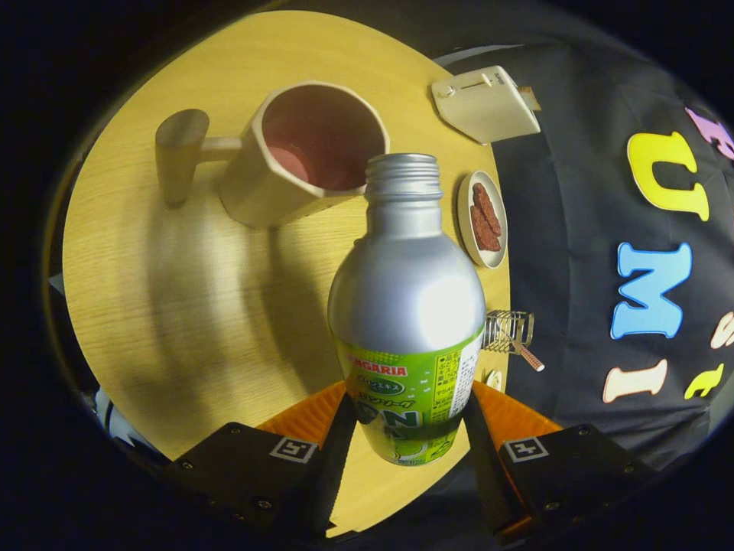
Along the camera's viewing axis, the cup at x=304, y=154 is 207 millimetres out.
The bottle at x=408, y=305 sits 75 millimetres from the camera.
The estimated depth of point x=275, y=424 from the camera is 91 millimetres.
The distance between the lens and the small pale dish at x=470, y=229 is 381 millimetres.
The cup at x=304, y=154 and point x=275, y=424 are 237 millimetres apart.
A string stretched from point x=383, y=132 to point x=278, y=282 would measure 172 millimetres.
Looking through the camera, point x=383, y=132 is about 149 millimetres away.
